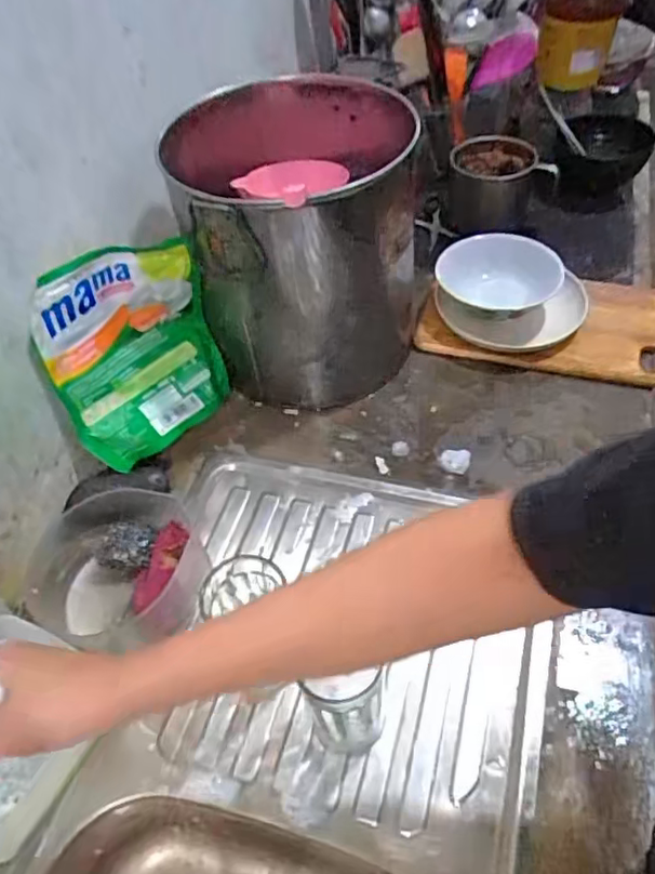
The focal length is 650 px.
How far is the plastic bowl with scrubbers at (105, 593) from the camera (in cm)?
63.2
